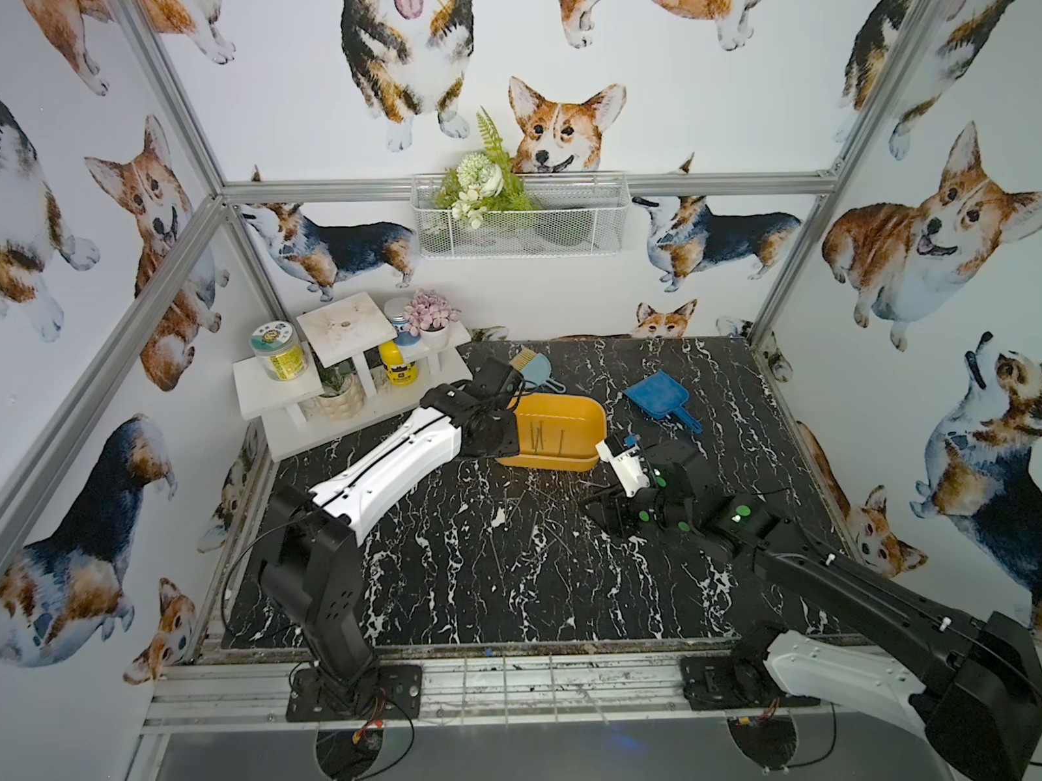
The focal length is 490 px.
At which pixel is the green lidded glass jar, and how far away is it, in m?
(277, 343), 0.902 m
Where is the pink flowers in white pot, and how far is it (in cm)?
(428, 315), 92.9 cm
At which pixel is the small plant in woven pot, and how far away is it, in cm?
(341, 399), 102.4 cm
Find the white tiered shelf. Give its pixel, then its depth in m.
(351, 376), 1.051 m
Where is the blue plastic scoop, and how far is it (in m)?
(661, 395), 1.135 m
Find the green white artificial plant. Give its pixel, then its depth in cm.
(479, 184), 80.4 cm
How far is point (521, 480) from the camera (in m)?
0.990
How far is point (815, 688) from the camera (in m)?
0.590
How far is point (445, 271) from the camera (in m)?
1.124
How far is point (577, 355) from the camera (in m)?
1.225
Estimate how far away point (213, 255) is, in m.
0.935
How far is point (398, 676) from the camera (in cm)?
76.4
